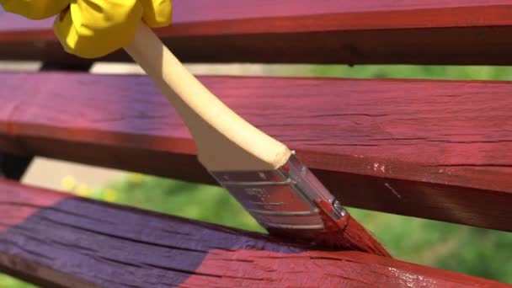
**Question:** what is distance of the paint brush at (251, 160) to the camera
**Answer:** Approximately 49.4 centimetres.

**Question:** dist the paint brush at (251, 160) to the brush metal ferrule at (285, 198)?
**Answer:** Approximately 2.4 centimetres.

